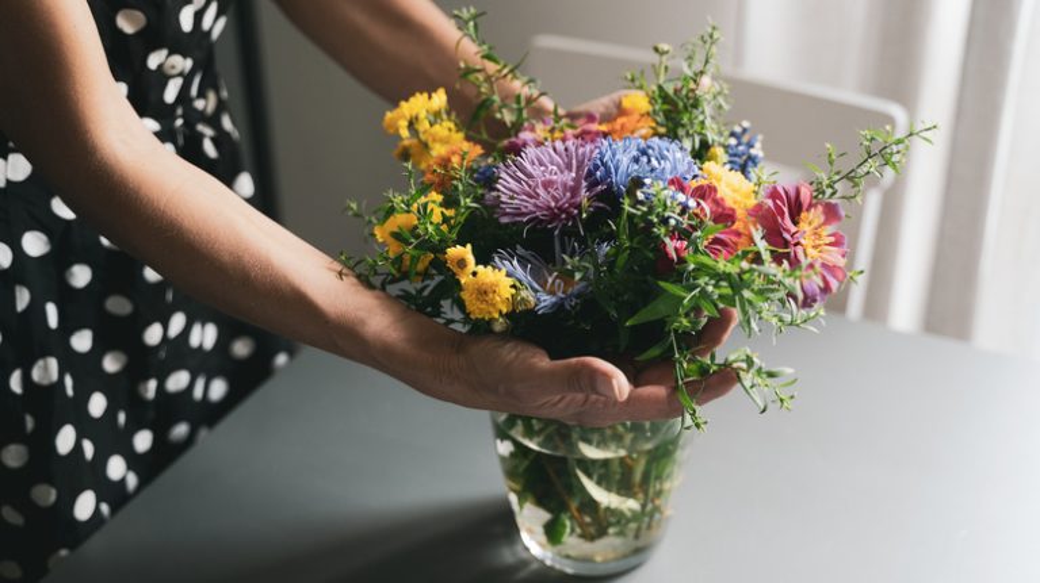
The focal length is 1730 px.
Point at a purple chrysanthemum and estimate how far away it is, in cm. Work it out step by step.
Pixel: (545, 185)
Opposite edges: (496, 213), (595, 154)
Apparent span = √((595 − 496)² + (213 − 154)²) = 115 px
Real span ≈ 7.7 cm
Distance from the camera = focal length × real span / apparent span = 1730 × 7.7 / 115 = 115.8 cm
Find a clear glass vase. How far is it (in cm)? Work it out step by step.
Pixel: (588, 488)
Opposite edges: (503, 468), (668, 507)
Apparent span = √((668 − 503)² + (507 − 468)²) = 170 px
Real span ≈ 12.7 cm
Distance from the camera = focal length × real span / apparent span = 1730 × 12.7 / 170 = 129.2 cm
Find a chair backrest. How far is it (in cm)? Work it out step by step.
Pixel: (754, 103)
Opposite edges: (532, 38), (890, 181)
Apparent span = √((890 − 532)² + (181 − 38)²) = 386 px
Real span ≈ 40.5 cm
Distance from the camera = focal length × real span / apparent span = 1730 × 40.5 / 386 = 181.5 cm
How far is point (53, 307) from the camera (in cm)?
148.6
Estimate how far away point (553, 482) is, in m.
1.283
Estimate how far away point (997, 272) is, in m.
2.151
